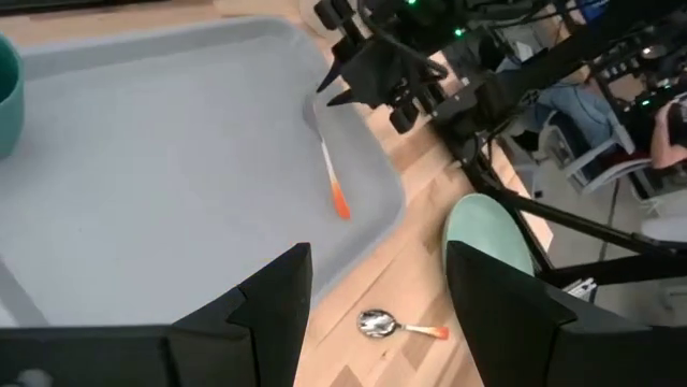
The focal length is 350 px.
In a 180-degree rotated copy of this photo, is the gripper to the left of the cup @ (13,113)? yes
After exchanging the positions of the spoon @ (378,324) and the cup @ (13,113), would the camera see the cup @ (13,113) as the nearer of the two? no
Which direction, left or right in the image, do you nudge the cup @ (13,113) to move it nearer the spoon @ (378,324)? right
